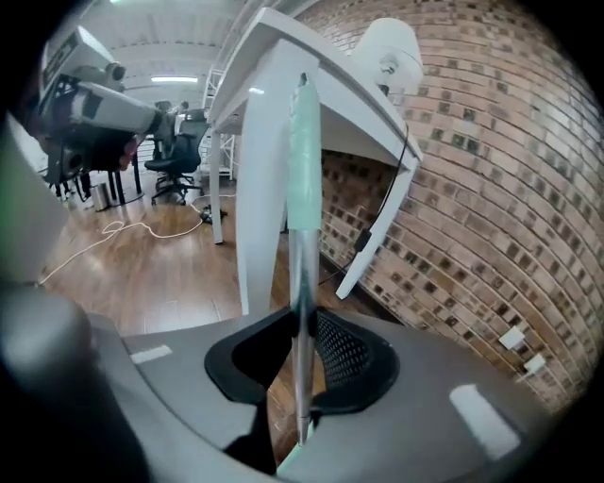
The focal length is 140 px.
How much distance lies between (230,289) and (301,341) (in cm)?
67.5

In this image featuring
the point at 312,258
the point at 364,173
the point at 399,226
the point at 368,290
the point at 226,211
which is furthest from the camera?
the point at 226,211

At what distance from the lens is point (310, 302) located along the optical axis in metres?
0.100

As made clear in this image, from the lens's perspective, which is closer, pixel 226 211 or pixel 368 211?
pixel 368 211

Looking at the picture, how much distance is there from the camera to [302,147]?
84mm

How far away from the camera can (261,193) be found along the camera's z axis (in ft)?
0.505

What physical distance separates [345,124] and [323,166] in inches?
25.64

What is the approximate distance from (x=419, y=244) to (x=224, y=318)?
2.828 feet

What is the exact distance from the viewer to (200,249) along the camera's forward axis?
80.6 centimetres

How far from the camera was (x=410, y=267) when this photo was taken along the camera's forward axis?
518mm

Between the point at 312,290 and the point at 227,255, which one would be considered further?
the point at 227,255

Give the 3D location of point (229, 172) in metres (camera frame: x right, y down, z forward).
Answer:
(-1.389, -1.247, 2.355)

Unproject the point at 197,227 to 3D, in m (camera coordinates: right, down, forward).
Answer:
(-0.854, -0.086, 0.990)

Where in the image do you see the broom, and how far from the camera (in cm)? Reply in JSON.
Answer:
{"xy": [300, 274], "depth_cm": 9.7}

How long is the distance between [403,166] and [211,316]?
916mm

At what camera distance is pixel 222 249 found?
0.865 metres

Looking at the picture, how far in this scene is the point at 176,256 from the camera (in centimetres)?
70.2

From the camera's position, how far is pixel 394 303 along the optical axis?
1.922ft
